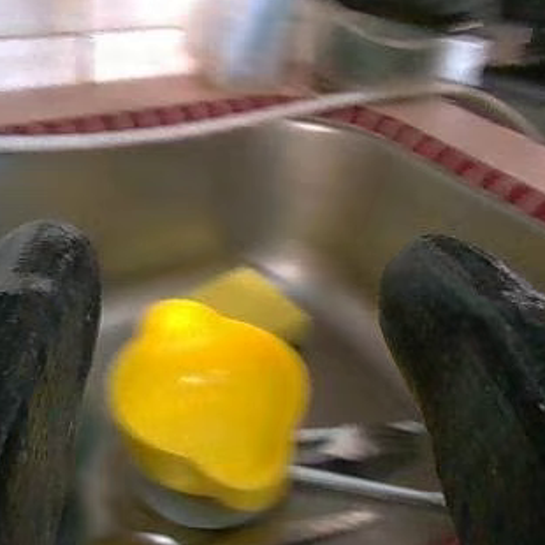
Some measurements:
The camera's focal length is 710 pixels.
Input: I need the width of the yellow bowl.
Output: 10.4 cm
Input: Which one is closer up, the yellow sponge or the yellow bowl?
Output: the yellow bowl
